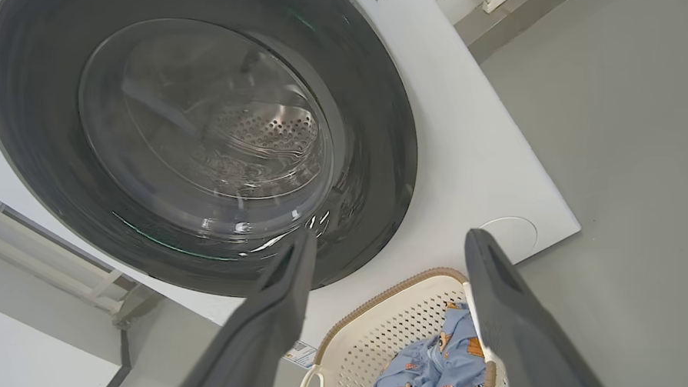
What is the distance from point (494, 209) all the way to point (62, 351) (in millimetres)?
1731

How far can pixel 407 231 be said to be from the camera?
52.3 centimetres

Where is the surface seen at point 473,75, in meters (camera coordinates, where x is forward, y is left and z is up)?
(0.384, -0.135, 0.123)

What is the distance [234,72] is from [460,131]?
263 millimetres

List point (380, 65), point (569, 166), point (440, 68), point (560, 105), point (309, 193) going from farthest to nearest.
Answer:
point (560, 105)
point (569, 166)
point (309, 193)
point (440, 68)
point (380, 65)

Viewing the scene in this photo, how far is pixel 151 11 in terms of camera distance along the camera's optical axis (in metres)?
0.348

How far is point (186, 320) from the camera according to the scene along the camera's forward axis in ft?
4.537

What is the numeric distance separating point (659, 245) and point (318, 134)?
0.452 meters

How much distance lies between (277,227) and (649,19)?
0.835 meters

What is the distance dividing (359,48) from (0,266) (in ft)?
6.270

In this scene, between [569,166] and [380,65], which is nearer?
[380,65]

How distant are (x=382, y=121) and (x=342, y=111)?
0.042 meters

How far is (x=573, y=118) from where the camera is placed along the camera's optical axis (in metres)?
0.688

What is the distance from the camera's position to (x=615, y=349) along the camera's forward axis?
0.418 metres

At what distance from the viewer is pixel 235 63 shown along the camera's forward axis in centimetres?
41.9

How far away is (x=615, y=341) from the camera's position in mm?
423

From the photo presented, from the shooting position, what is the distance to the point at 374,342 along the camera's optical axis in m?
0.604

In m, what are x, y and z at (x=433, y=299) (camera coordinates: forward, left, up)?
(0.546, -0.130, -0.153)

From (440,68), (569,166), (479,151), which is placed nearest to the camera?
(440,68)

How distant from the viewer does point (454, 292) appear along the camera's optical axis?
52.6 centimetres

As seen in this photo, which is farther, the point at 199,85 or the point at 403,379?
the point at 403,379

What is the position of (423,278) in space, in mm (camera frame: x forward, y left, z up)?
(527, -111, -118)

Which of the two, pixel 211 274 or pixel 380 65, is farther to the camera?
pixel 211 274
